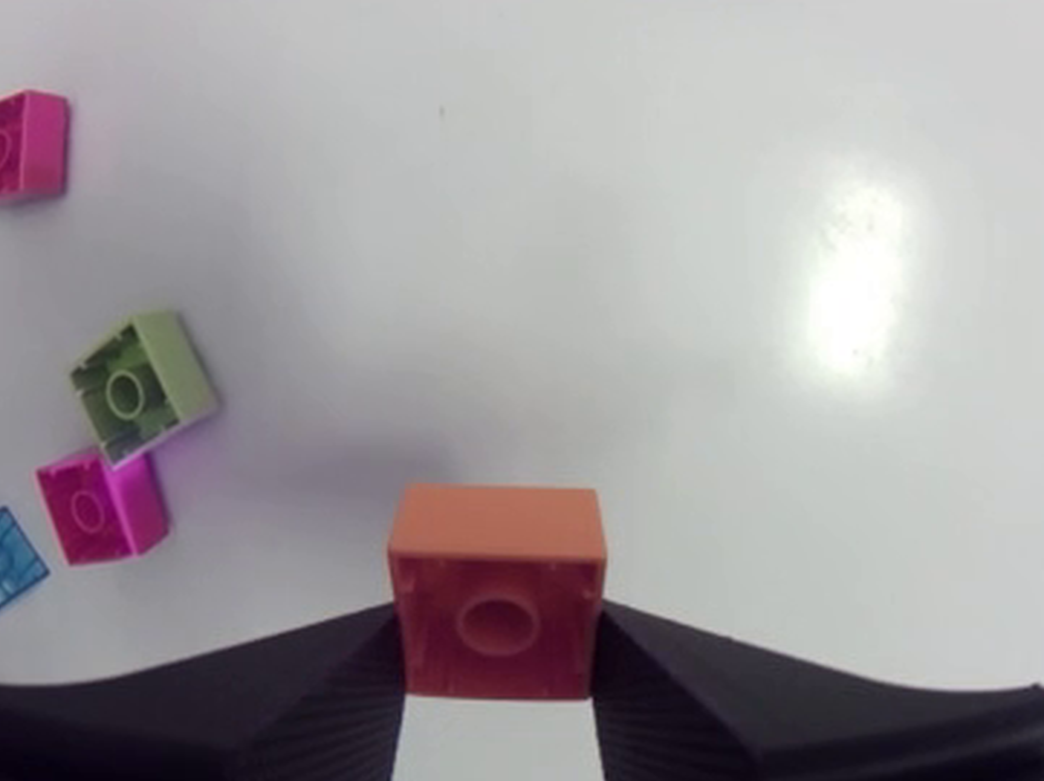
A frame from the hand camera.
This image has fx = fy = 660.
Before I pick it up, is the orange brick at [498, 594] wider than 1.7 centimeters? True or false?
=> true
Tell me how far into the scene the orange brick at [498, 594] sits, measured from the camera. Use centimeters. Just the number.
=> 9.3
